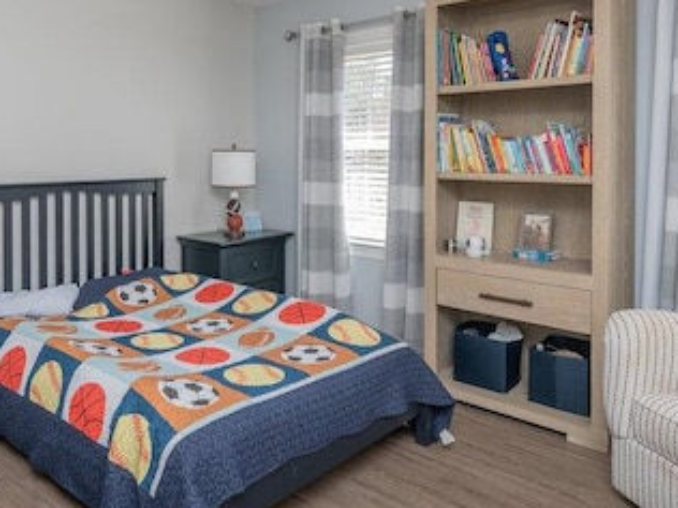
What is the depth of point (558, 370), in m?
2.924
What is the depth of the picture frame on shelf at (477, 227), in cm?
345.9
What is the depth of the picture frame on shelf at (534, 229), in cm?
326.4
